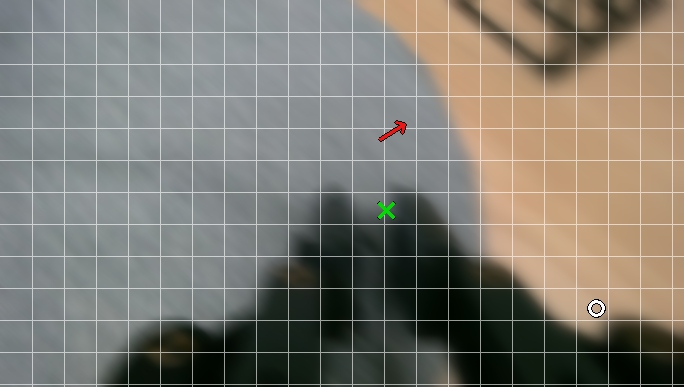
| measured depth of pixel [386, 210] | 96 mm |
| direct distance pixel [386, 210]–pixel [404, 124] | 34 mm |
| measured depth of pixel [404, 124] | 116 mm |
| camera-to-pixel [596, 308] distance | 111 mm |
